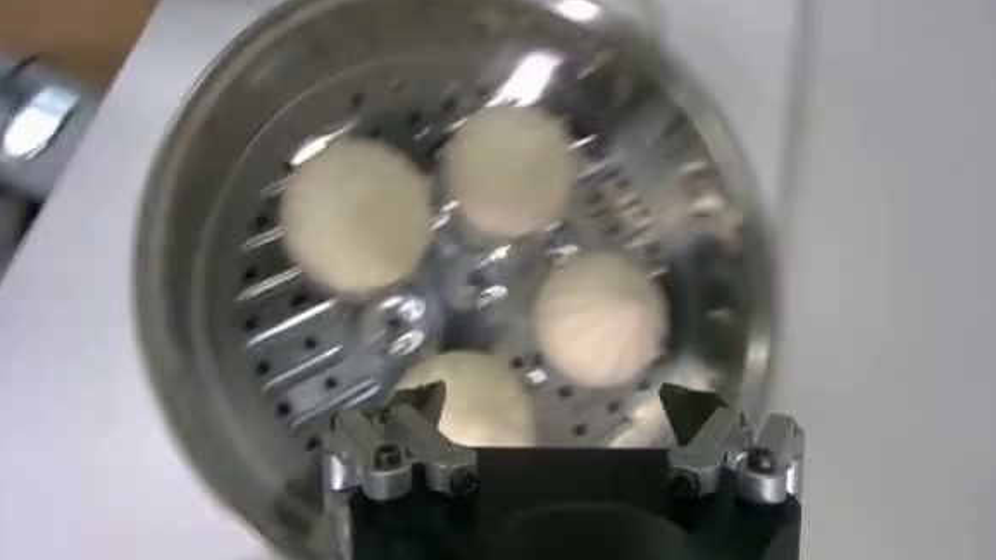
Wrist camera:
**Question:** Find any buns. Give the pixel, then the depth in inches.
**Answer:** x=509, y=166, 11.9 in

**Question:** Can you see the steamer?
**Answer:** Yes.

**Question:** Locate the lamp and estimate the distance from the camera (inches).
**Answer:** Not found.

